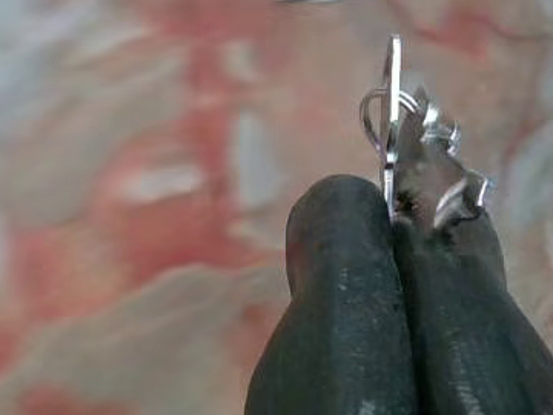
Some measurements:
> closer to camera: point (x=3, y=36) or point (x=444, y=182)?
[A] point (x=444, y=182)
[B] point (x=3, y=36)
[A] point (x=444, y=182)
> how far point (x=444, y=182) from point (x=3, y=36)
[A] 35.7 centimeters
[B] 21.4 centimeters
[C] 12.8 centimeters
[C] 12.8 centimeters
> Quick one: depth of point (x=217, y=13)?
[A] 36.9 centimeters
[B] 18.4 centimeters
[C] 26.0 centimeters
[B] 18.4 centimeters
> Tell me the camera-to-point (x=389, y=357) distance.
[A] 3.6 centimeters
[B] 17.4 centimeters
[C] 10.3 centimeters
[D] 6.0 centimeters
[D] 6.0 centimeters
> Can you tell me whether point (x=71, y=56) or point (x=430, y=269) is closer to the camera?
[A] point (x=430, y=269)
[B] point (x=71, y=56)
[A] point (x=430, y=269)
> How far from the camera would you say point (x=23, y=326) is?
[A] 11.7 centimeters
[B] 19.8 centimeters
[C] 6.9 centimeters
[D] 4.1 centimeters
[B] 19.8 centimeters
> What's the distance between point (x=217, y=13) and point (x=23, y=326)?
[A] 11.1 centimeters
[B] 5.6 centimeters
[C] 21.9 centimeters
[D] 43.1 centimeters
[A] 11.1 centimeters
